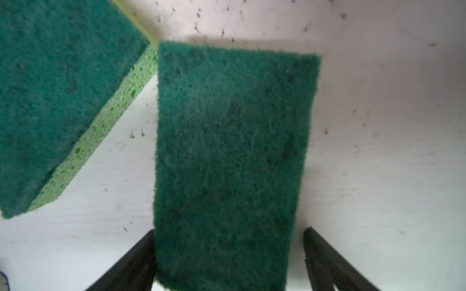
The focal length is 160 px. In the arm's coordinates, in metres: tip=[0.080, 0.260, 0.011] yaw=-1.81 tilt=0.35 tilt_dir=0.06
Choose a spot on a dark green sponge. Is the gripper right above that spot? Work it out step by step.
Dark green sponge: pixel (232, 138)
Going straight down, the gripper lands at: (231, 230)
Offset right in the picture ~ 0.002 m
Offset up in the picture ~ 0.055 m
Picture right, in the arm's axes = (cos(yaw), sin(yaw)) = (cos(-1.81), sin(-1.81)) = (-0.237, -0.972)
Picture up, in the arm's axes = (-sin(yaw), cos(yaw)) = (0.972, -0.237)
Move = offset right * picture right + offset up * picture up = 0.002 * (-0.237, -0.972) + 0.055 * (0.972, -0.237) = (0.053, -0.015) m
Target = tip + move = (0.080, 0.260) + (0.053, -0.015) = (0.133, 0.245) m
Length of the move = sqrt(0.053**2 + (-0.015)**2) = 0.055 m
Lined up (within 0.02 m)? 0.055 >= 0.02, so no
